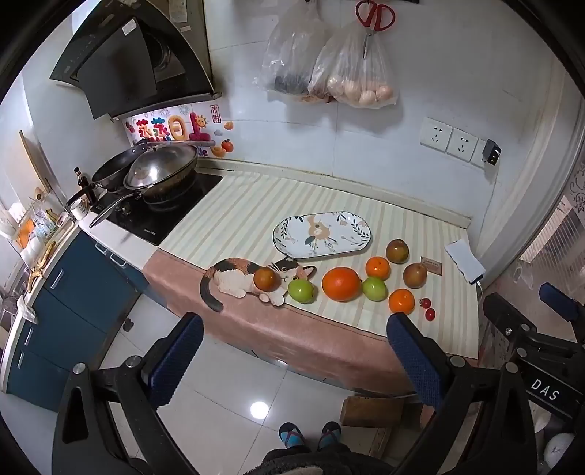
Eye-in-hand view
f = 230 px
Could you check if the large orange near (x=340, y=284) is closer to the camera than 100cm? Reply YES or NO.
YES
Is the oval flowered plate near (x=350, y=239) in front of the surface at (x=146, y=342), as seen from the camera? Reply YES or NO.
YES
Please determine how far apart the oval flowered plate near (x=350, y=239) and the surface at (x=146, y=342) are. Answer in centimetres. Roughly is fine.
142cm
